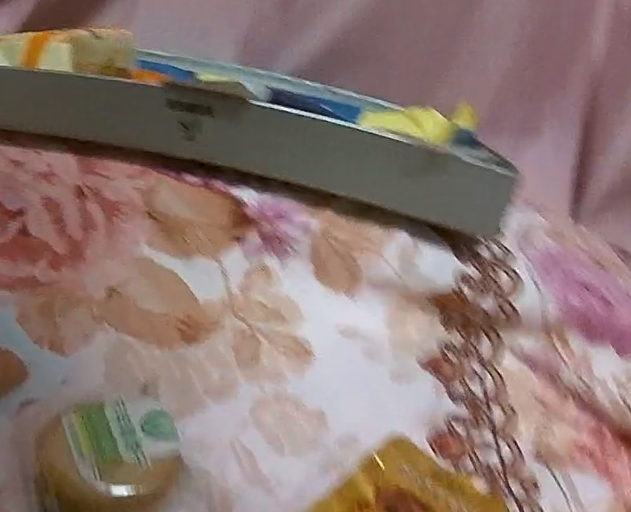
**Tell me how far it is between the surface at [38, 389] and the surface at [561, 434].**
9.9 inches

**Find the depth of the surface at [561, 434].**
11.1 inches

**What's the camera depth reading for the surface at [552, 306]?**
12.1 inches

**Could you estimate how far the surface at [546, 235] is from the camera?**
14.2 inches

**how far is it the surface at [73, 147] to the surface at [275, 342]**
6.1 inches

